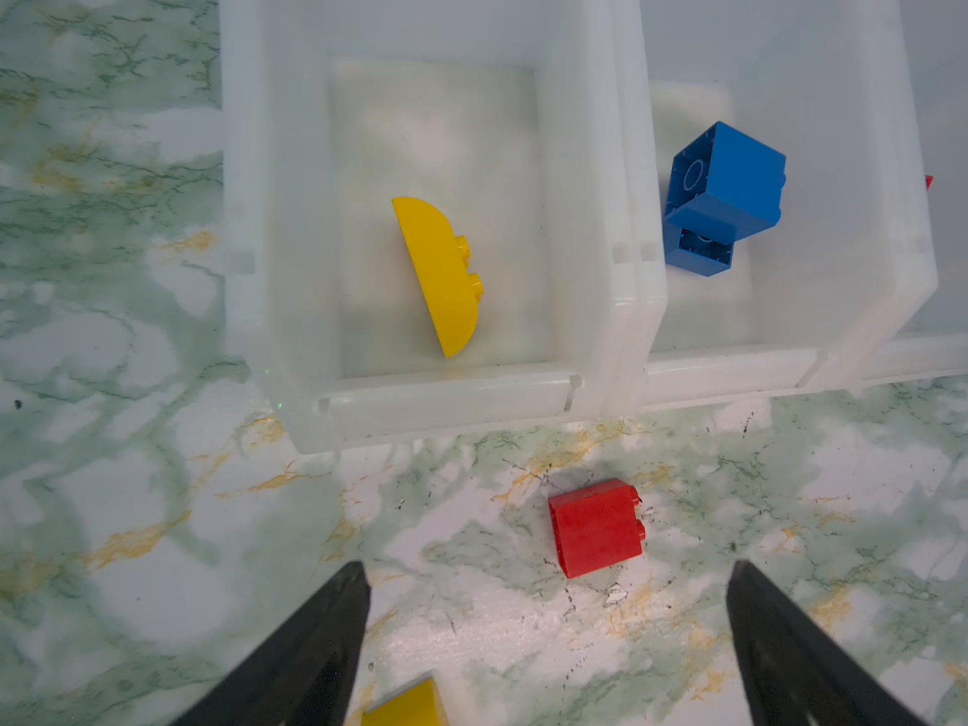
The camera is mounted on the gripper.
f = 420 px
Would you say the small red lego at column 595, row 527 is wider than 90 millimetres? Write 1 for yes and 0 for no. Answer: 0
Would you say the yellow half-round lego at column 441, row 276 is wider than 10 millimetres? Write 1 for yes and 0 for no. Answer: 1
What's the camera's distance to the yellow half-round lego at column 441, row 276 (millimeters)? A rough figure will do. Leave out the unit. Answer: 170
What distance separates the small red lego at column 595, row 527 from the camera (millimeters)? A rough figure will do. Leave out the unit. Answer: 196
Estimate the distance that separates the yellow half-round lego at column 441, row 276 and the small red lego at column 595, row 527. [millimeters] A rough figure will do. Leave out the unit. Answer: 128
